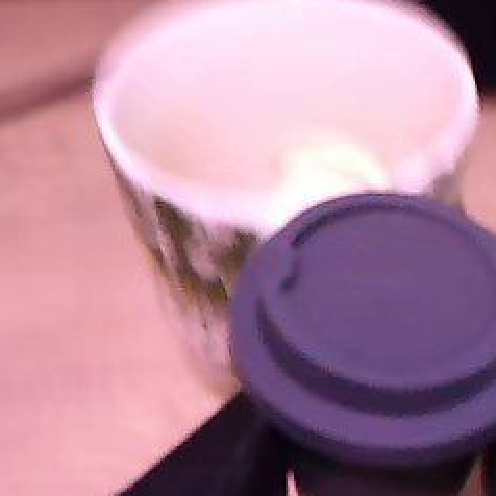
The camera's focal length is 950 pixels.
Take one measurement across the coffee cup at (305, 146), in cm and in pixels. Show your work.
Real size ≈ 8.2 cm
Edges: (133, 226), (470, 70)
Size in pixels = √((470 − 133)² + (226 − 70)²) = 371 px
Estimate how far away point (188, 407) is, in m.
0.235
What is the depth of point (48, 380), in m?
0.242
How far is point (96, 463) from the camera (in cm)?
22.5
